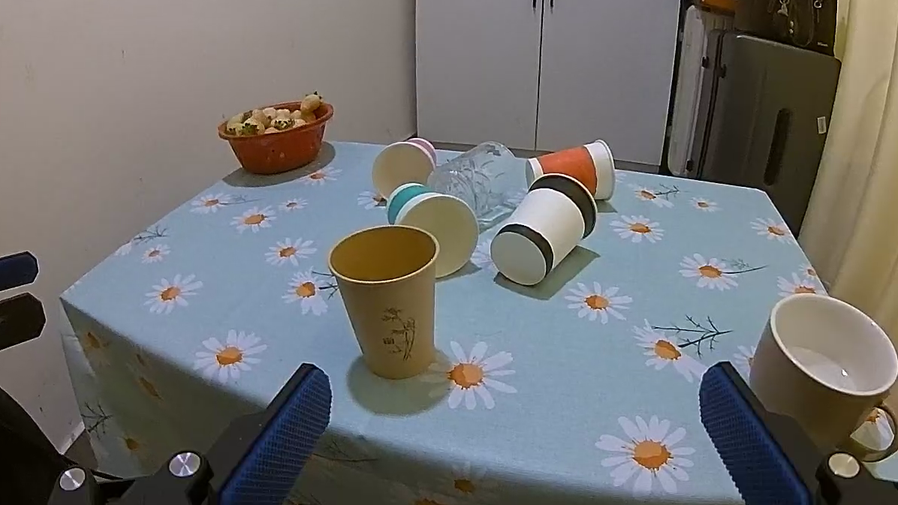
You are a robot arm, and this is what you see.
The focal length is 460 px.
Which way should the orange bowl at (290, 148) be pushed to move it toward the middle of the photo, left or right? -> right
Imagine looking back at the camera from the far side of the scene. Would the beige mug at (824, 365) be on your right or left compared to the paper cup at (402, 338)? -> left
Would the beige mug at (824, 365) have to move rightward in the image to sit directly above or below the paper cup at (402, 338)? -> no
